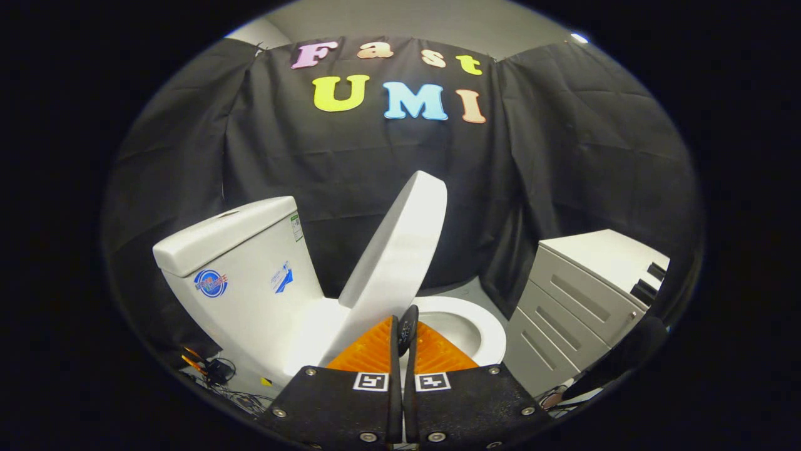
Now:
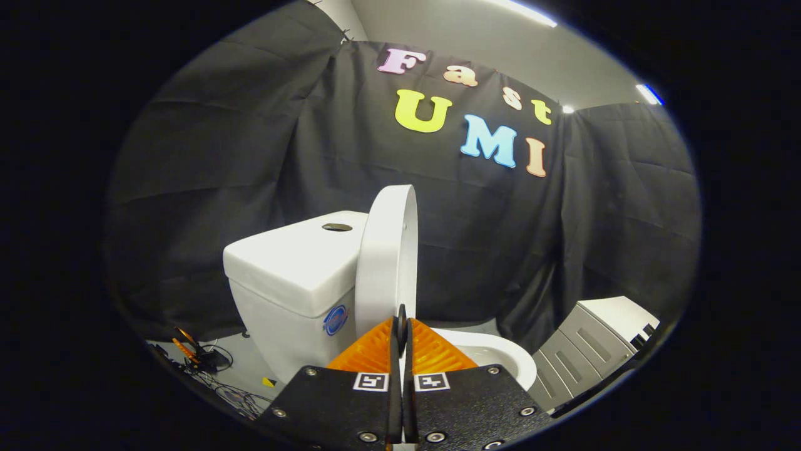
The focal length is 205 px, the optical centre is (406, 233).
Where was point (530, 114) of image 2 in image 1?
[457, 69]
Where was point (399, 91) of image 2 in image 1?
[315, 81]
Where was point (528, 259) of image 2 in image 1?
[491, 207]
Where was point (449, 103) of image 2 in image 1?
[366, 77]
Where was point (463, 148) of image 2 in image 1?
[387, 113]
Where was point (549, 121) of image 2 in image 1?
[480, 72]
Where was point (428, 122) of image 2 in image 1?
[348, 100]
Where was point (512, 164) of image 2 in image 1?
[444, 117]
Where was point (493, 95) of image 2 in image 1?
[412, 60]
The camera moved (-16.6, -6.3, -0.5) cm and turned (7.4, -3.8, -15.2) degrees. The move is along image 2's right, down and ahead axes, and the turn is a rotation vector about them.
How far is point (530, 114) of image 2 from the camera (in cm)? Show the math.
Same point in image 1: (457, 69)
Lens distortion: too large to triangulate
Estimated depth ≈ 101.9 cm
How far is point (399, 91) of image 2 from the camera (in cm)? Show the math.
Same point in image 1: (315, 81)
Lens distortion: too large to triangulate
Estimated depth ≈ 91.1 cm
